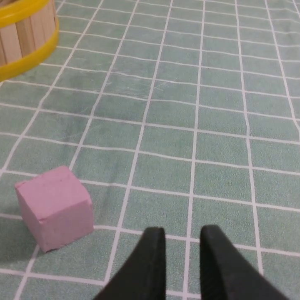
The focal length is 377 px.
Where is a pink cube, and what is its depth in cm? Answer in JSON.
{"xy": [54, 206], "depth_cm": 22.6}
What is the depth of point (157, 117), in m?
0.361
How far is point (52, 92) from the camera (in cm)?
37.6
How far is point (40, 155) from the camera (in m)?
0.309
